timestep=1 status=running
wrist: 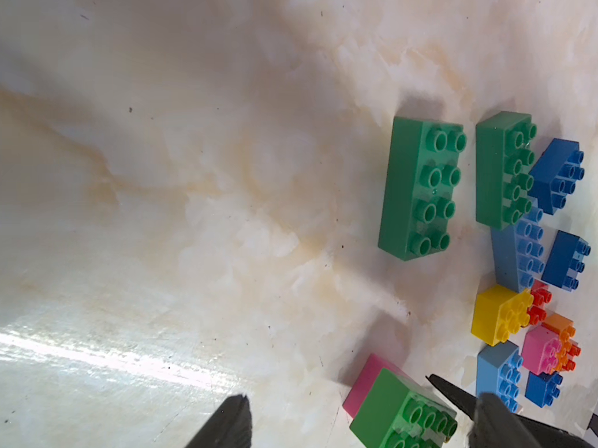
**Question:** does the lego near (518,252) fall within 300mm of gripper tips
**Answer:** Yes

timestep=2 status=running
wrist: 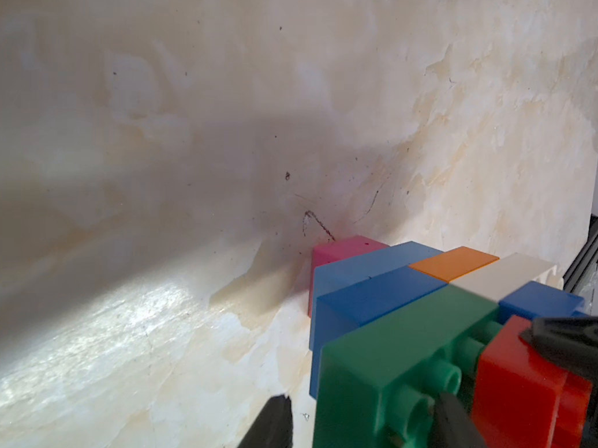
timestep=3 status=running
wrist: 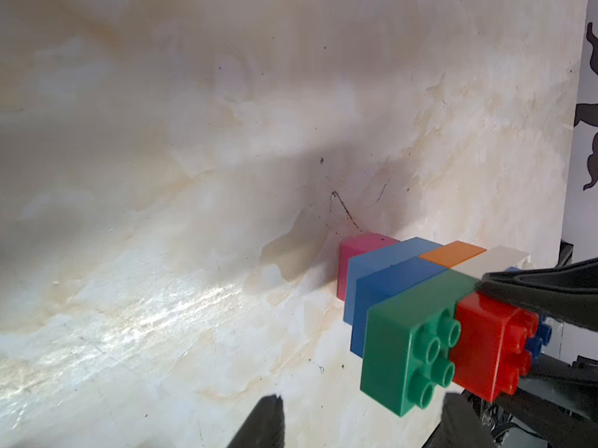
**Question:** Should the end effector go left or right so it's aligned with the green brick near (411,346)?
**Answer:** Right

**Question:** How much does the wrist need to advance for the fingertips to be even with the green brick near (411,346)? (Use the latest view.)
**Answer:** 32mm

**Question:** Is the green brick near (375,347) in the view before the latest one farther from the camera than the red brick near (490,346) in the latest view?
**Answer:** No

